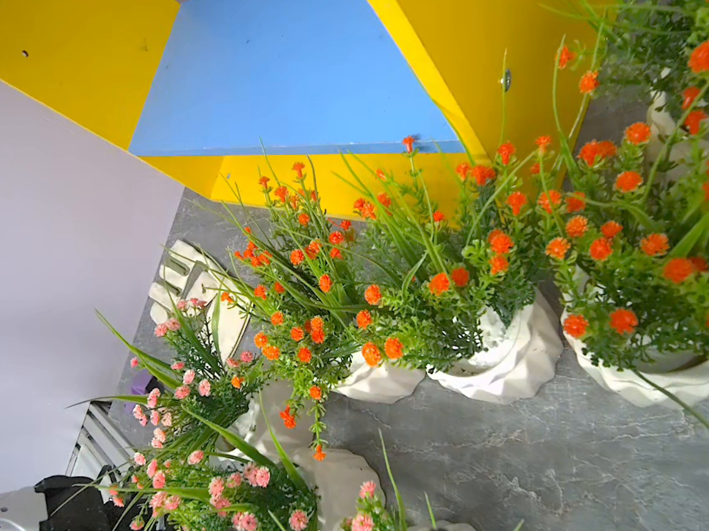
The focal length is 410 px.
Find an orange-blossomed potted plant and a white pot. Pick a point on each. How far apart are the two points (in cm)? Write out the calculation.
Orange-blossomed potted plant: pixel (457, 314), depth ~ 21.0 cm
White pot: pixel (502, 373), depth ~ 24.9 cm
Offset in the image plane ~ 5.1 cm
Depth offset = 24.9 - 21.0 = 3.9 cm
Distance = sqrt(offset in the image plane**2 + depth offset**2) = sqrt(5.1**2 + 3.9**2) = 6.4 cm
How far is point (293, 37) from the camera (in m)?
0.351
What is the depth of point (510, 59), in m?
0.221
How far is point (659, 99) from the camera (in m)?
0.186
